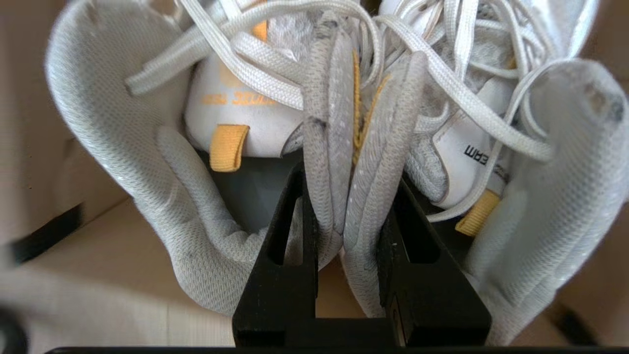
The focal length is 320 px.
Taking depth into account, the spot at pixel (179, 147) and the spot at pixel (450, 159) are 12.2 cm apart.
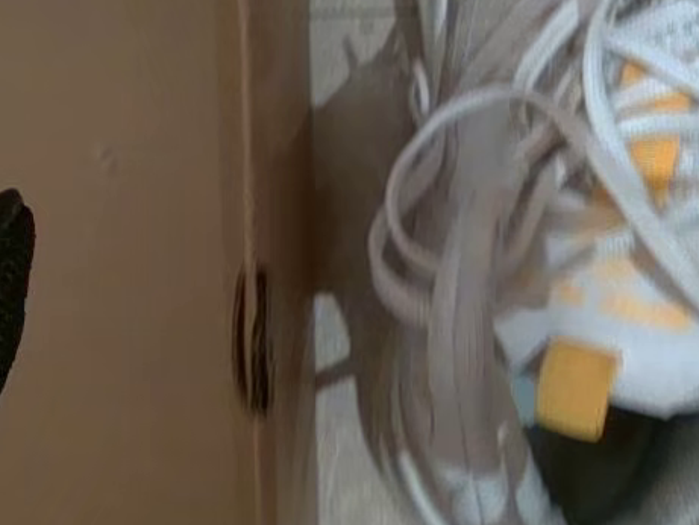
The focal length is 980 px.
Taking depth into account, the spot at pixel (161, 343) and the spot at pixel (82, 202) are 4.8 cm apart.
